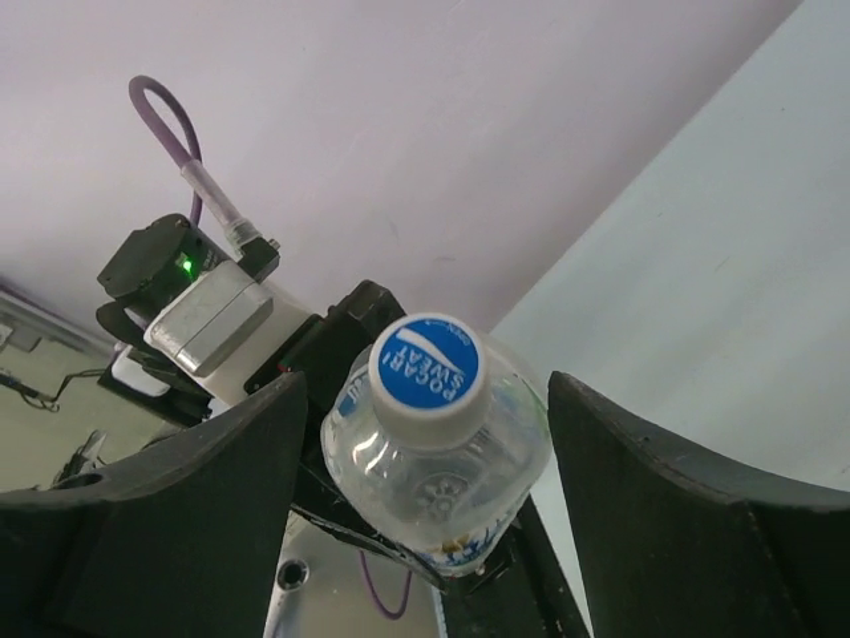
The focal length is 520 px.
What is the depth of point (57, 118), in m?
0.639
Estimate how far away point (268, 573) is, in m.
0.116
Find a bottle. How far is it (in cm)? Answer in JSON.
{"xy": [438, 444], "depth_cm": 14.1}
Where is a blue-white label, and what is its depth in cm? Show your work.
Position in the image: (429, 362)
Opposite edges: (379, 363), (478, 363)
Size in pixels = 478 - 379 = 99 px
True size ≈ 2.6 cm
Depth = focal length * true size / size in pixels = 520 * 2.6 / 99 = 13.7 cm
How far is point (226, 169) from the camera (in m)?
0.703
